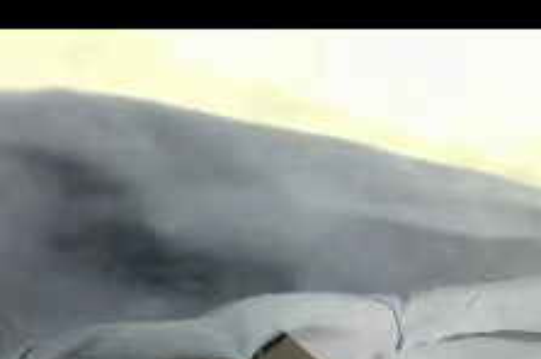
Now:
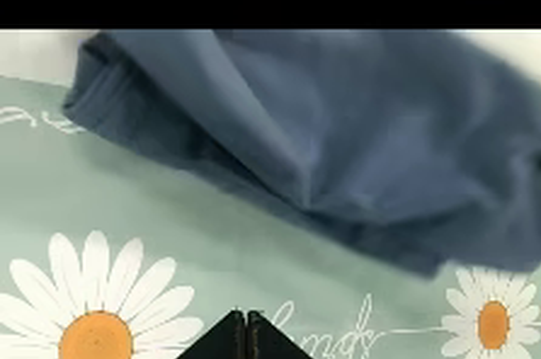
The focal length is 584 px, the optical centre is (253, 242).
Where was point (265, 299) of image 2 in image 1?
out of view
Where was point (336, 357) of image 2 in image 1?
out of view
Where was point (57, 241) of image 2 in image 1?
out of view
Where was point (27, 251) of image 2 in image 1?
out of view
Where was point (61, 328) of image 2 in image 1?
out of view
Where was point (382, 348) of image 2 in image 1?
out of view
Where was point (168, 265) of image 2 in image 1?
out of view
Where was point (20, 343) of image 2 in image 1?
out of view
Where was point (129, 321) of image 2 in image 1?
out of view
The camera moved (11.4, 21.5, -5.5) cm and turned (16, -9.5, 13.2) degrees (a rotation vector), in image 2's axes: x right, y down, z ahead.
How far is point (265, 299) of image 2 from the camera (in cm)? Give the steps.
In image 1: out of view, so can't triangulate
Depth ≈ 35.3 cm
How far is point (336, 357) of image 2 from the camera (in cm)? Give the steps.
In image 1: out of view, so can't triangulate
Depth ≈ 38.0 cm
